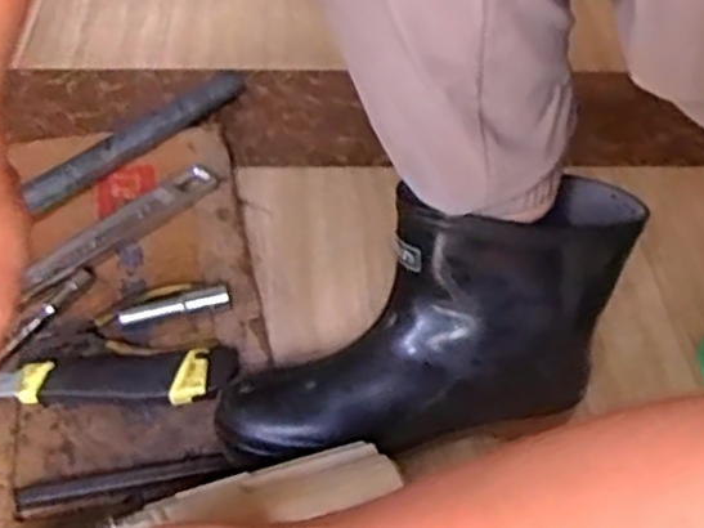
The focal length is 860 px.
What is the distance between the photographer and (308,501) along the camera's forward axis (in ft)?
1.43

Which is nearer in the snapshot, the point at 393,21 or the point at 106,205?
the point at 393,21

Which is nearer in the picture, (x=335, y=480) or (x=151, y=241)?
(x=335, y=480)

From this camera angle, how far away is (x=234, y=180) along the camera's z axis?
2.492 ft

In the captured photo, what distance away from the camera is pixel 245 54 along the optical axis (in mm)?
893

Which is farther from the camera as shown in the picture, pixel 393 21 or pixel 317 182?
pixel 317 182

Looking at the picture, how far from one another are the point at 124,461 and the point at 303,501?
17.0 cm

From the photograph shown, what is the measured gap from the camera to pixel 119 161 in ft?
2.38

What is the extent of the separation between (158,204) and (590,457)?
1.738ft

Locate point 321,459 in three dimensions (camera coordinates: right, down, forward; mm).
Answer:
(-17, 105, 464)

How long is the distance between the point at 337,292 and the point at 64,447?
0.745 feet

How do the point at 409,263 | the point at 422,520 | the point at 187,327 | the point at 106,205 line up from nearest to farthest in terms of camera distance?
the point at 422,520 → the point at 409,263 → the point at 187,327 → the point at 106,205

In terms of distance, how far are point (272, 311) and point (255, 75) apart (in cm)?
31.0

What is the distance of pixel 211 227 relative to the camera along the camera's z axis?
708 mm

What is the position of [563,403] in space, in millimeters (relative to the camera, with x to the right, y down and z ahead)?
(139, 92, 564)

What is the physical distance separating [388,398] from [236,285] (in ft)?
0.60

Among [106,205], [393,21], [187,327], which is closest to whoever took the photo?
[393,21]

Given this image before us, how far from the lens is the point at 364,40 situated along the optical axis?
1.392 ft

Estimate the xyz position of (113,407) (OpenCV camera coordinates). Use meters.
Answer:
(-0.158, 0.095, 0.573)

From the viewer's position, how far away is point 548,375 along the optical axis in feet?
1.79

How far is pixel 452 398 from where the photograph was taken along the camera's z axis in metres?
0.53

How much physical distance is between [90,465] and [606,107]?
60.5cm

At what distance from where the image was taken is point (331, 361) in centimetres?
53.2
